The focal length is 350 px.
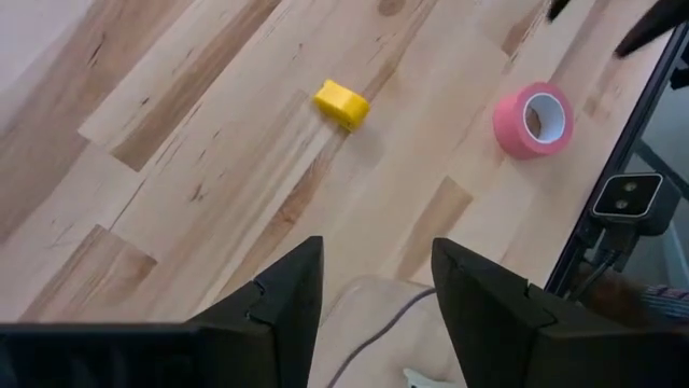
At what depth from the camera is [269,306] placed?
2.49 inches

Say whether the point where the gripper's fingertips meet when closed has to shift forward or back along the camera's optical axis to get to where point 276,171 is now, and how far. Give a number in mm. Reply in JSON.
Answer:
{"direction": "forward", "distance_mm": 141}

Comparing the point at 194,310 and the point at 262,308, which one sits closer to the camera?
the point at 262,308

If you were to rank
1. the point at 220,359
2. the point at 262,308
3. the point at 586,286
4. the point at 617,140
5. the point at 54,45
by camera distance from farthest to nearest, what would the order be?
the point at 617,140
the point at 586,286
the point at 54,45
the point at 262,308
the point at 220,359

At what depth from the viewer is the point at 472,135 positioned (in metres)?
0.294

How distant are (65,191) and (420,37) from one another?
0.916 ft

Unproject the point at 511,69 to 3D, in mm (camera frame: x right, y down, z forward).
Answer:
(147, -114, 309)

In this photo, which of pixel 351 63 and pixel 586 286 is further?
pixel 586 286

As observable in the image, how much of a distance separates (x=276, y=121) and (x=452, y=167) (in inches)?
5.75

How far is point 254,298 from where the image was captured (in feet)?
0.218

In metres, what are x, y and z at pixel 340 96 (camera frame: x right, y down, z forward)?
(-0.004, -0.071, 0.245)

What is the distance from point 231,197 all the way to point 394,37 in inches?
7.08

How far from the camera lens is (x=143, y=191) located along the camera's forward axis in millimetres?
228

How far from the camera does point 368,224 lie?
0.874 ft

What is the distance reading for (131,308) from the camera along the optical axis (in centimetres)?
22.3

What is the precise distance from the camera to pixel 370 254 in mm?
266

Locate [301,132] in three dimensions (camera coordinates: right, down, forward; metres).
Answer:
(-0.033, -0.048, 0.257)

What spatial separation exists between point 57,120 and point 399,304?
26.4 centimetres

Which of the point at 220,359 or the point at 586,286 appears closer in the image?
the point at 220,359

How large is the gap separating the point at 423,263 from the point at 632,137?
0.255 m

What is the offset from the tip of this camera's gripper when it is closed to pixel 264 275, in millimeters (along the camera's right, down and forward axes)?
(-28, -2, -33)

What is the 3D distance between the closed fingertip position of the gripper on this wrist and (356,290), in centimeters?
16.0

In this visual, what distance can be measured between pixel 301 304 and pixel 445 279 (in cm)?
4.0

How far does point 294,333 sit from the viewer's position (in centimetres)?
7.1

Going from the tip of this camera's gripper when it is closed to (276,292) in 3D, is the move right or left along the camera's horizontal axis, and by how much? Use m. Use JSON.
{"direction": "left", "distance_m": 0.024}

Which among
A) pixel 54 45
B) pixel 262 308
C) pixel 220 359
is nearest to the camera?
pixel 220 359

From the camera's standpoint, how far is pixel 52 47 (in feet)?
0.718
